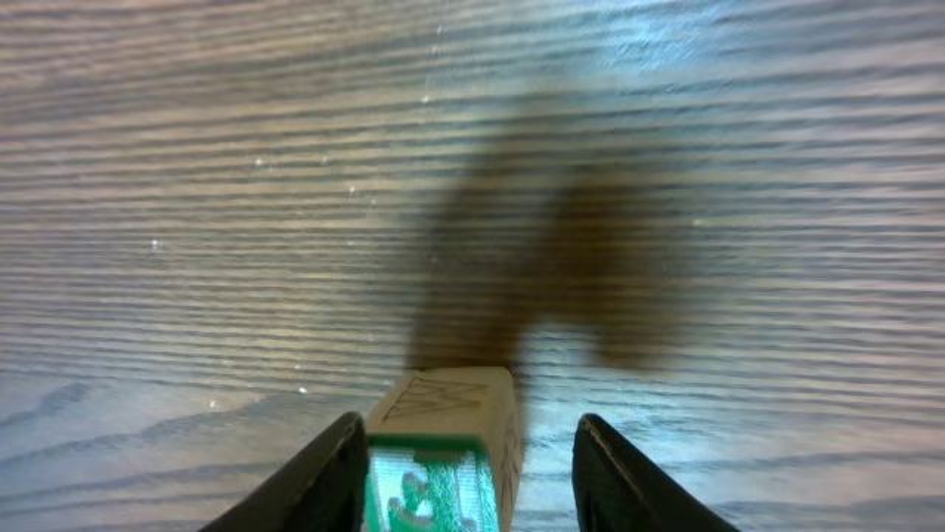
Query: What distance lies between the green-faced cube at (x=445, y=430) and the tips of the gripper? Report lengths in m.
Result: 0.005 metres in a straight line.
